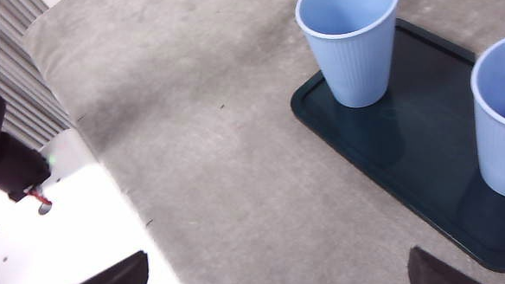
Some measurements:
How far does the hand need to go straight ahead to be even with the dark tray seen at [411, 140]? 24.4 cm
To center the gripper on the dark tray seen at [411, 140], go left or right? Right
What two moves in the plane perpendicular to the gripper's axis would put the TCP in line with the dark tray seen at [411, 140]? 12.3 cm to the right, then 3.6 cm down
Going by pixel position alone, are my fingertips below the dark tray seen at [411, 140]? Yes
